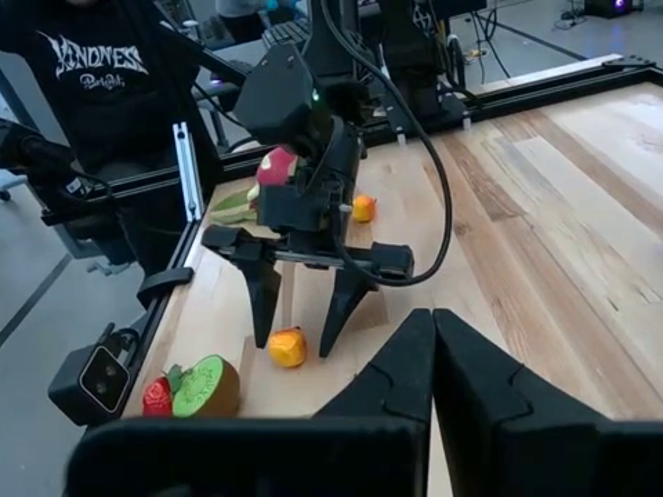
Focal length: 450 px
- If this photo were placed immediately to the right of another photo, would the kiwi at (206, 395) be closer to the join than to this photo's outer edge?
A: no B: yes
- B
- With 12 o'clock as straight ahead, which is closer to the direction of the kiwi for a viewer in front of the camera looking back at it: 3 o'clock or 9 o'clock?
A: 9 o'clock B: 3 o'clock
- B
